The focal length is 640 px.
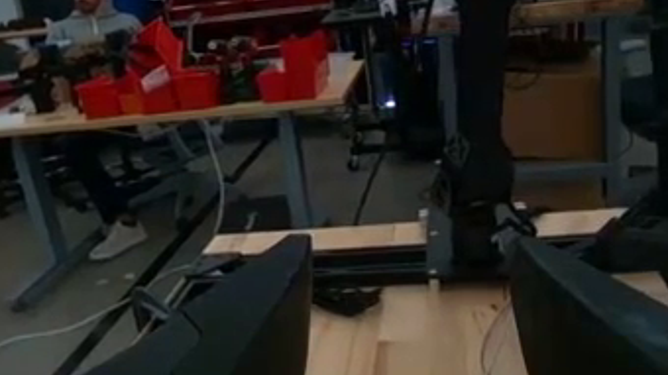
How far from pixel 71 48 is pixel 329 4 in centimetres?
187.4

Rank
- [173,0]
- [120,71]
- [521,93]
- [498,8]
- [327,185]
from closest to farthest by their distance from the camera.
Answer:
[498,8], [521,93], [120,71], [327,185], [173,0]

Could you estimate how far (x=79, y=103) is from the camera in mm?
2424

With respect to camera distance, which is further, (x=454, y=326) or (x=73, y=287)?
(x=73, y=287)

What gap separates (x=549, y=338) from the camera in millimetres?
90

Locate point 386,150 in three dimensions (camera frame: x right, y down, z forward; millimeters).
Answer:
(329, -235, 3957)

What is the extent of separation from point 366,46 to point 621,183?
156.0 centimetres

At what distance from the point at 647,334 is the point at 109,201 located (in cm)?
346.8

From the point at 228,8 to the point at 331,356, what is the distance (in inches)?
152.13

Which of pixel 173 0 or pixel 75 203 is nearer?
pixel 75 203

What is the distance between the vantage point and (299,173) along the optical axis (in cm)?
271.5

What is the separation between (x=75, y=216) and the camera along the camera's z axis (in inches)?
140.76

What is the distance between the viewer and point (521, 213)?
2.754 ft

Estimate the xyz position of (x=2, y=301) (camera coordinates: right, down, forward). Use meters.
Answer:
(-1.435, 0.493, 2.850)

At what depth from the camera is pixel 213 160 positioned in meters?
3.545

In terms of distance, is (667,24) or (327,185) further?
(327,185)

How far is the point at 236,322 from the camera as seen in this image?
0.074 meters

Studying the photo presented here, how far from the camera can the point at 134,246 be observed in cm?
320.4

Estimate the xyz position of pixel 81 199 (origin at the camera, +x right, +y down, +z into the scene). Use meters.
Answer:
(-1.423, 0.063, 3.676)

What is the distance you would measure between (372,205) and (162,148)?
1.280 metres

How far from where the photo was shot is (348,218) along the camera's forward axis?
3.054m

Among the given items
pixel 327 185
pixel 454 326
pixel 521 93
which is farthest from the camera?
pixel 327 185

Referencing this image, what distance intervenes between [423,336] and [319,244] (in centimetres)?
26.8
